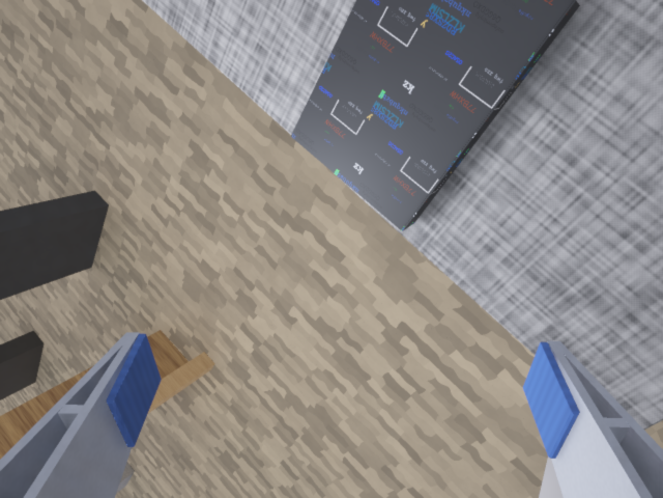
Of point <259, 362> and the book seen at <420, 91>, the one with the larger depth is point <259, 362>.
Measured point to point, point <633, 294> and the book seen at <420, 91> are 18.9 centimeters apart.
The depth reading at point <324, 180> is 126.7 centimeters.
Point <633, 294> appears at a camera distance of 29.5 centimeters.
